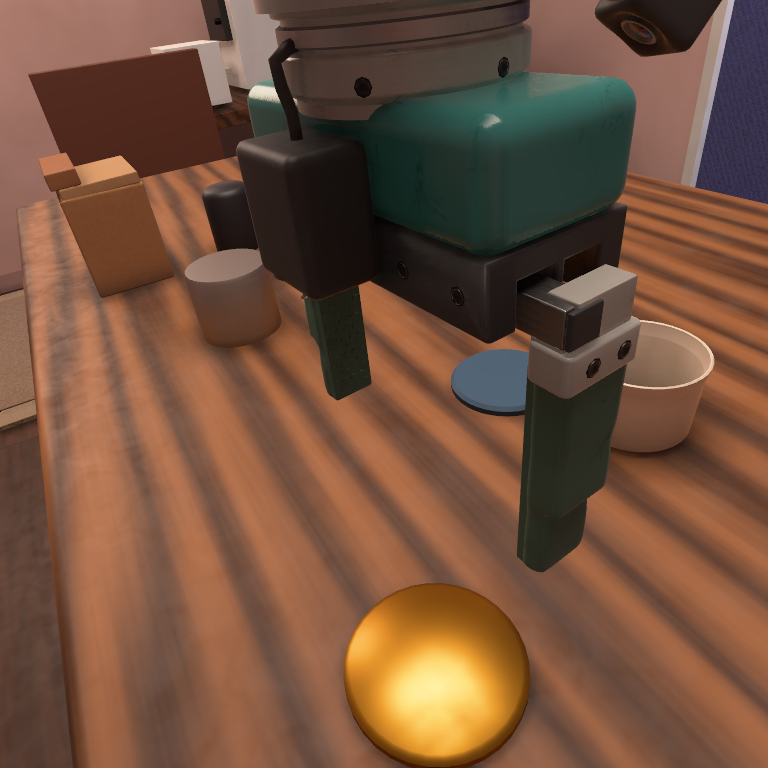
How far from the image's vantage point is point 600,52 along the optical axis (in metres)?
2.81

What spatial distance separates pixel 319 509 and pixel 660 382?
295 millimetres

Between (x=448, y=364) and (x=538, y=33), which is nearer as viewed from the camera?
(x=448, y=364)

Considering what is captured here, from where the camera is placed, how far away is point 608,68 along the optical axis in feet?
9.19

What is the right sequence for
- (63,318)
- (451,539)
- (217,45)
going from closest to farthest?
(451,539), (63,318), (217,45)

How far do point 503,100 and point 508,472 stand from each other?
0.34 m

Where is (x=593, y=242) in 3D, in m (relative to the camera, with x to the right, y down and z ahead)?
(0.049, -0.033, 0.134)

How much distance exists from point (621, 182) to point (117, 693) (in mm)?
352

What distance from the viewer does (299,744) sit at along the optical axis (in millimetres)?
286

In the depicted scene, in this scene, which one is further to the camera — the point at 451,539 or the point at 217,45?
the point at 217,45

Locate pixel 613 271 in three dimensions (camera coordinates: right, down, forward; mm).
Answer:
(52, -25, 129)

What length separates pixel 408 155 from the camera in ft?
0.40

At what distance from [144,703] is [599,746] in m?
0.24

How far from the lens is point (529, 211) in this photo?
11.6cm

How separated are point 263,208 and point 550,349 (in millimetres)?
80

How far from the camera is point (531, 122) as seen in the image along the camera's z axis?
0.352 feet

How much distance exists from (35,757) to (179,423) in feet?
3.11

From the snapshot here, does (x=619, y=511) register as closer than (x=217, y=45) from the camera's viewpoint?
Yes

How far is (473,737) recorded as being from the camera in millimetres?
273

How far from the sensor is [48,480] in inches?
18.59

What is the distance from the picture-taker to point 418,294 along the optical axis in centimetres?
14.2

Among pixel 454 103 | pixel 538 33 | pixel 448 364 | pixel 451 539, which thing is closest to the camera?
pixel 454 103

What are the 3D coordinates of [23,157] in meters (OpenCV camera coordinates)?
(-1.687, -1.060, 2.661)
